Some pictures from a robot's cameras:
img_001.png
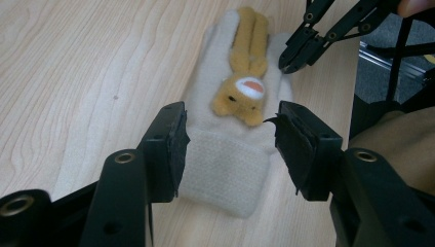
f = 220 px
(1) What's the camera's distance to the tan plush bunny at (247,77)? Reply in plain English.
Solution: Estimated at 0.173 m.
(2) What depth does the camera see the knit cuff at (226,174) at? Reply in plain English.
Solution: 0.180 m, roughly.
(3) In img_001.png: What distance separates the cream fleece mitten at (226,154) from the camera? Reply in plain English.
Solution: 0.181 m, roughly.
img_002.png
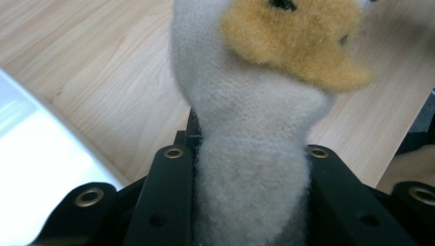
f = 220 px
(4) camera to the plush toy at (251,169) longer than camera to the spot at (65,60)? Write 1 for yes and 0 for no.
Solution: 0
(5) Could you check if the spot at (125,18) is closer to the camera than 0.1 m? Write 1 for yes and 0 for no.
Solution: 0
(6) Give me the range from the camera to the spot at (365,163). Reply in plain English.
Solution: It's about 0.266 m away.
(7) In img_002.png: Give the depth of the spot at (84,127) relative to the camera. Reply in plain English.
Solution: Roughly 0.251 m.
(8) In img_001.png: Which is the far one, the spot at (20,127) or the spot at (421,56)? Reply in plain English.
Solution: The spot at (421,56) is the farther one.
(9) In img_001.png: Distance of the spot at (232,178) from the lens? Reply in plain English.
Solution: Somewhere near 0.181 m.
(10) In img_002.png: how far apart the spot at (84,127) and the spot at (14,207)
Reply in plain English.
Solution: Just about 0.101 m.
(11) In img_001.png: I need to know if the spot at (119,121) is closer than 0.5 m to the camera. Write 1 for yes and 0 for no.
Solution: 1
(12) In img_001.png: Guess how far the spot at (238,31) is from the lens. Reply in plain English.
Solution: Depth: 0.222 m.
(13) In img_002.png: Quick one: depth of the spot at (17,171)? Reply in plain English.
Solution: That's 0.233 m.
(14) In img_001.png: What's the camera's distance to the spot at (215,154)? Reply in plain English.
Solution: The camera is 0.180 m from the spot at (215,154).
